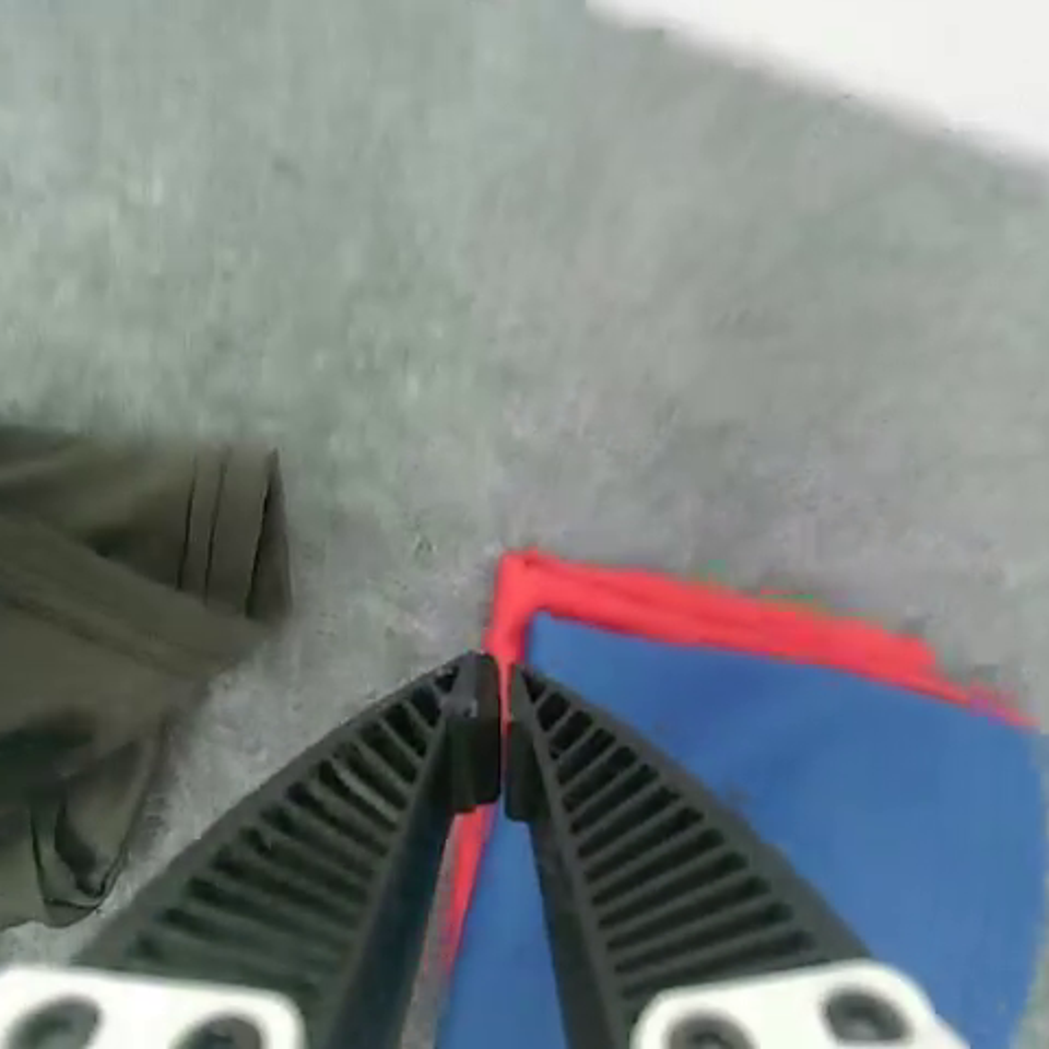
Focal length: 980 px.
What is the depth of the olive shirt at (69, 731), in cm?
25.8
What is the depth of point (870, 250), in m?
0.374
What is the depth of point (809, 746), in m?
0.287
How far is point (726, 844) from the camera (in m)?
0.094
